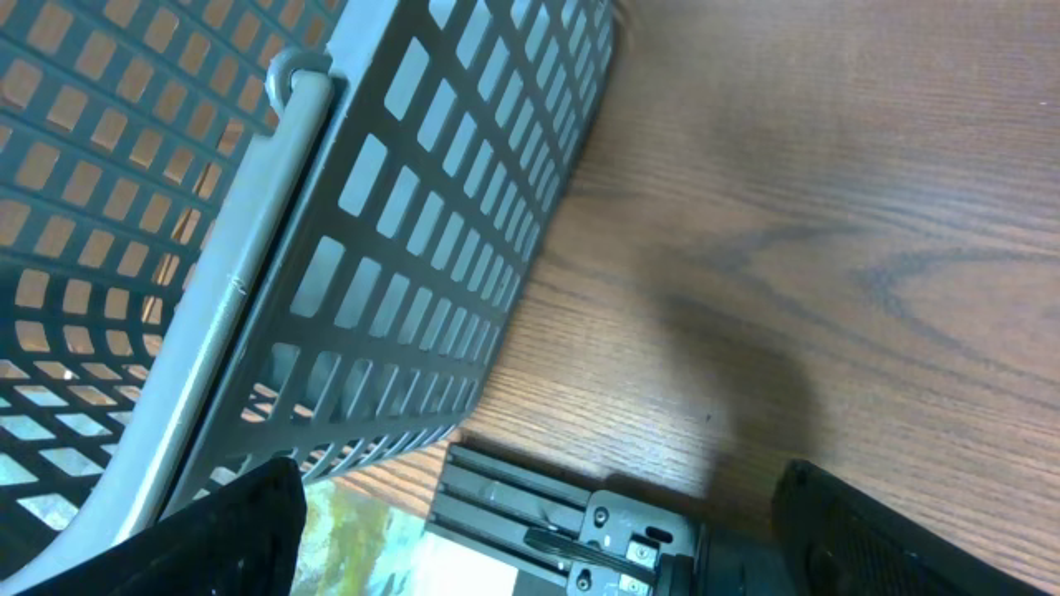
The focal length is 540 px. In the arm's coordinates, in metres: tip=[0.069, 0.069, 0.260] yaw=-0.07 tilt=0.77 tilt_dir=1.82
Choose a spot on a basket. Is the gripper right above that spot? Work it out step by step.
Basket: at (414, 216)
Where the gripper would land: (651, 457)
Gap right in the image ≈ -0.063 m
Gap up in the image ≈ 0.086 m
Image right, in the arm's axes = (cos(yaw), sin(yaw)) = (cos(-0.07), sin(-0.07)) = (0.998, -0.070)
Image up, in the arm's axes = (-sin(yaw), cos(yaw)) = (0.070, 0.998)
Move = gap right * image right + gap up * image up = -0.063 * (0.998, -0.070) + 0.086 * (0.070, 0.998) = (-0.057, 0.090) m
Target = tip + move = (0.069, 0.069) + (-0.057, 0.090) = (0.012, 0.159) m
Length of the move = sqrt((-0.057)^2 + 0.090^2) = 0.107 m
Lined up (within 0.02 m)? 0.107 >= 0.02, so no
